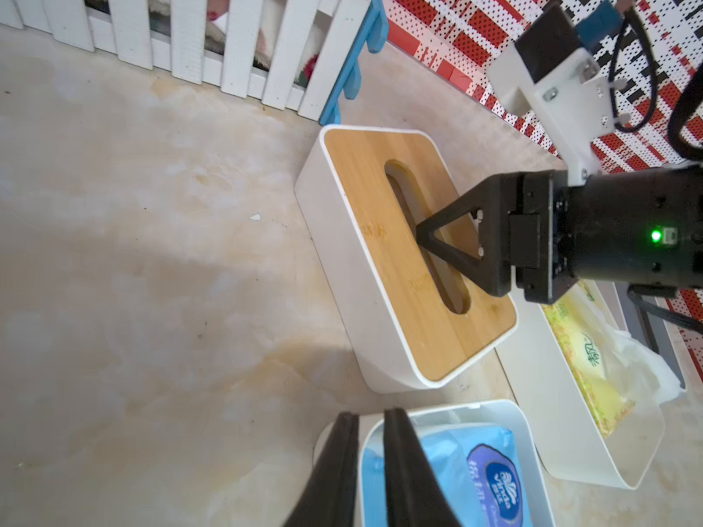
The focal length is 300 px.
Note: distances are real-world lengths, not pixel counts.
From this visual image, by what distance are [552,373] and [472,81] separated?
47.2 centimetres

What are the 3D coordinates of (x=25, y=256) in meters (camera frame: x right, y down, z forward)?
(-0.158, -0.003, 0.154)

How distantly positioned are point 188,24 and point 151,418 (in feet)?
0.727

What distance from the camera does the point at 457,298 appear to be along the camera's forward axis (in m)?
0.213

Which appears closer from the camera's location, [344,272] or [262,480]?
[262,480]

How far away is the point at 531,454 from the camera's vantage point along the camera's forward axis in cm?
17.8

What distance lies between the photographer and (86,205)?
174mm

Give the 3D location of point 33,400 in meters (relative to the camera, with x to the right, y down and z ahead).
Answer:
(-0.137, 0.056, 0.138)

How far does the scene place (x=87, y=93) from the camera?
0.645 ft

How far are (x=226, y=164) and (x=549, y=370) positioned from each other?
11.96 inches

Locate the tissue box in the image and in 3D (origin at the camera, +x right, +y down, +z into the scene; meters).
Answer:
(339, 255), at (-0.007, -0.005, 0.205)

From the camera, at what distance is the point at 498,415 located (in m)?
0.183

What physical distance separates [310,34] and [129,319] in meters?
0.212

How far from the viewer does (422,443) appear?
149 millimetres

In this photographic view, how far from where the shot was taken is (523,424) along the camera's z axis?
184 mm

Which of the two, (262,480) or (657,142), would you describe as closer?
(262,480)

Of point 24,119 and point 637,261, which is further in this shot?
point 24,119

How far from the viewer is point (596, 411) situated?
0.239 meters
